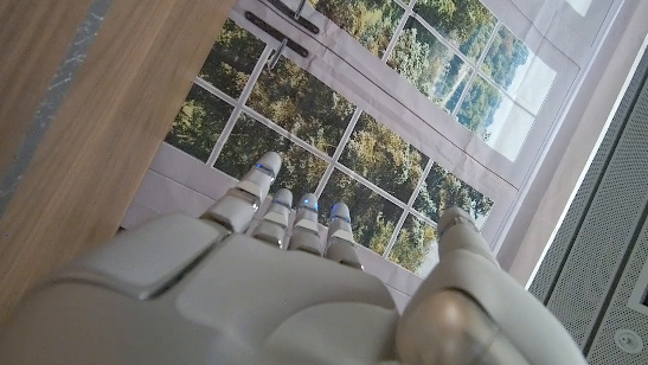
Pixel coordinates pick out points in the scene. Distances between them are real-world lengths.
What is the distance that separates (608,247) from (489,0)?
3.626 ft

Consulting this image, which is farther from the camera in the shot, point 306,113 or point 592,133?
point 592,133

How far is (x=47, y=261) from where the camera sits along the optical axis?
1.094 ft

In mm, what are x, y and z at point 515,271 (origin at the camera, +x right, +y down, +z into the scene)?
(498, 214, 633)

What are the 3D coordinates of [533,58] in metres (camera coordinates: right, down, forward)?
(0.497, -0.270, 0.583)

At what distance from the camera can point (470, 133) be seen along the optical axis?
1.891 feet

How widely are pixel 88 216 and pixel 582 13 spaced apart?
40.92 inches

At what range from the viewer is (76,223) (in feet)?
1.147

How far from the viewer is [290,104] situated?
0.507m

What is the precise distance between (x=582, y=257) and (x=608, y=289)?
0.149 metres

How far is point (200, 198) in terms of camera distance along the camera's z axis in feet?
1.642

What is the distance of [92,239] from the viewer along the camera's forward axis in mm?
411

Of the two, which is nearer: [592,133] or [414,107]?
[414,107]

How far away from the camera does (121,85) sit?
0.305 metres

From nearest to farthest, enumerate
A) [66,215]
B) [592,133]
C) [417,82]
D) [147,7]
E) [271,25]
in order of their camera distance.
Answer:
1. [147,7]
2. [66,215]
3. [271,25]
4. [417,82]
5. [592,133]

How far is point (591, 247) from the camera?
1030mm

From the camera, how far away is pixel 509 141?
593mm

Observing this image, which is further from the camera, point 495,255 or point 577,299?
point 577,299

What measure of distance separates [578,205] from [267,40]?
1.495 meters

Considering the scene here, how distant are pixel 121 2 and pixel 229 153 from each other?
0.268 metres

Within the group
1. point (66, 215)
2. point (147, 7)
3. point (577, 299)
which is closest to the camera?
point (147, 7)

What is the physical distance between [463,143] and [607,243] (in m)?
1.005

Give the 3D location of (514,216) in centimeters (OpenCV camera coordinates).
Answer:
(48.2, 7.9, 61.9)
